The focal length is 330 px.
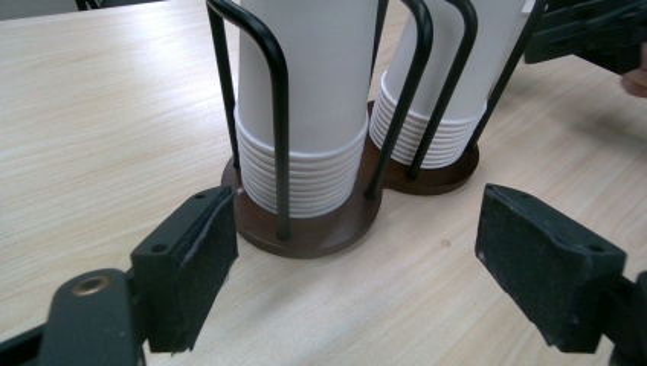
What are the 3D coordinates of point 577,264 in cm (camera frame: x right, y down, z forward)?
(4.9, 1.6, 6.4)

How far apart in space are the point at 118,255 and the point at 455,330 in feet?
0.631

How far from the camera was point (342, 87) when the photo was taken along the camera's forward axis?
0.484ft

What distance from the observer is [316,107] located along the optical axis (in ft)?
0.487

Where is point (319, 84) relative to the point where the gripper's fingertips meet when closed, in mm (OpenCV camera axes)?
(-11, -50, 28)

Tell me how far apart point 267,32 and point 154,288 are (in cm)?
8.7

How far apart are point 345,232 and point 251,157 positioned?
0.071 m

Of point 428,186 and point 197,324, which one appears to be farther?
point 428,186

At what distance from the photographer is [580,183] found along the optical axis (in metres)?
0.269

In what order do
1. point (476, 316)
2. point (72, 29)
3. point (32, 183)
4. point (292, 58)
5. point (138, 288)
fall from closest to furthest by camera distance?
point (138, 288) → point (292, 58) → point (476, 316) → point (32, 183) → point (72, 29)

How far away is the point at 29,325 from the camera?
0.159 metres

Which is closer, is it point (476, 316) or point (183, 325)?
point (183, 325)

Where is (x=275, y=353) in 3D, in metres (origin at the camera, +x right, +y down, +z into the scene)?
(-0.024, 0.083, 0.162)

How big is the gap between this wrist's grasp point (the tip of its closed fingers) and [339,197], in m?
0.090

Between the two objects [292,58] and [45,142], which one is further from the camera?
[45,142]

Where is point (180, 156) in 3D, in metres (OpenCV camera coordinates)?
(-0.105, -0.020, 0.244)

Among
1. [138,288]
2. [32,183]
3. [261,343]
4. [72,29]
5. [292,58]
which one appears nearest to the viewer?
[138,288]

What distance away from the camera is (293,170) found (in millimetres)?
171

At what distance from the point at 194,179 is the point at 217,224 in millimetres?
158

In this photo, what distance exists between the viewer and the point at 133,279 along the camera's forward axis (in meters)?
0.066

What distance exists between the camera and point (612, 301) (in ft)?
0.205

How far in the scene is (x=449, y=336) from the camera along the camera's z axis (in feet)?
0.576

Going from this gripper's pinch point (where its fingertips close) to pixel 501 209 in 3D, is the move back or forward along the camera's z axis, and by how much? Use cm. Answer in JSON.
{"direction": "back", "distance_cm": 2.7}

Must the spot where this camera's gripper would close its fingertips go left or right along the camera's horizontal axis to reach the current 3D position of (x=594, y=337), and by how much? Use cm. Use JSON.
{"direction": "right", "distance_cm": 4.6}

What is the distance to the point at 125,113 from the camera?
0.885 feet

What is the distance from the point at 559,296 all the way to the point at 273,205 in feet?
0.490

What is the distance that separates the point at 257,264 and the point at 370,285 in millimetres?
66
